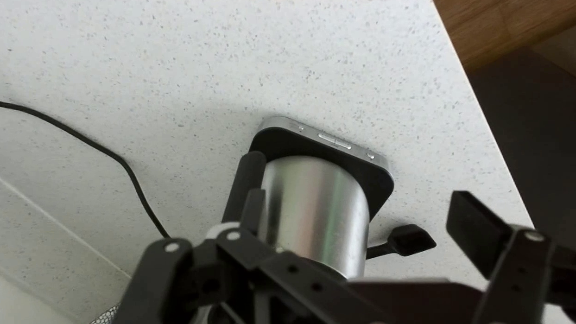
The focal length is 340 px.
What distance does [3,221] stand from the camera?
20.07 inches

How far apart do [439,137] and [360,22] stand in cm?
15.9

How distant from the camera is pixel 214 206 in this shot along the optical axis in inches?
19.61

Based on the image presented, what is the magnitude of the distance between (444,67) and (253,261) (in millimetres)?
323

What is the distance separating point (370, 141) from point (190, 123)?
22.0 cm

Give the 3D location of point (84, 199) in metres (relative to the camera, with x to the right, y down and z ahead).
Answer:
(-0.314, 0.058, 0.529)

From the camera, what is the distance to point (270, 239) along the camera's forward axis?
0.978 ft

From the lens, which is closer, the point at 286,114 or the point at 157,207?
the point at 286,114

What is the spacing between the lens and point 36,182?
0.521 meters

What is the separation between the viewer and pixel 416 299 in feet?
0.289

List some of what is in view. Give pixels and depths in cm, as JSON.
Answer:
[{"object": "jar", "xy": [316, 207], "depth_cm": 32.3}]

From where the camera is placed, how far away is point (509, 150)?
778 mm

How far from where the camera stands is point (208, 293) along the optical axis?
0.115 m

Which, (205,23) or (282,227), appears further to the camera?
(205,23)

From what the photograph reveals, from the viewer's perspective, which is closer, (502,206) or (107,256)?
(502,206)

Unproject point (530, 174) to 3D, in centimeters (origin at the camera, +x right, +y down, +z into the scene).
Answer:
(49.6, 2.5, 69.2)

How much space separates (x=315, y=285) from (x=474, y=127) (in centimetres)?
35.8

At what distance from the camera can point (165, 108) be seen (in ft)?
1.363
